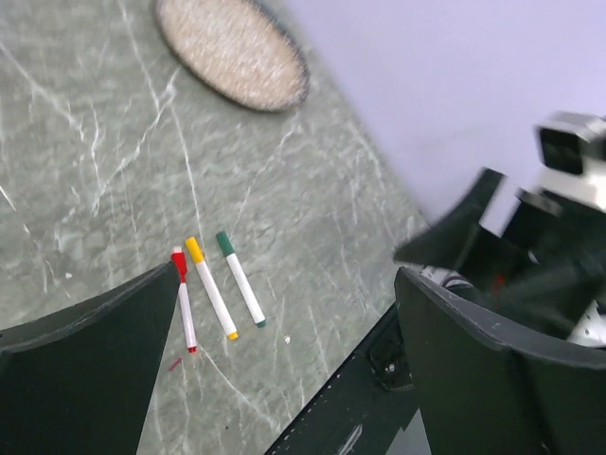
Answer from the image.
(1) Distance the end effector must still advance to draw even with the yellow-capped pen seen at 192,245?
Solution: 16.8 centimetres
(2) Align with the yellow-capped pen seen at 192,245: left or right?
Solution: left
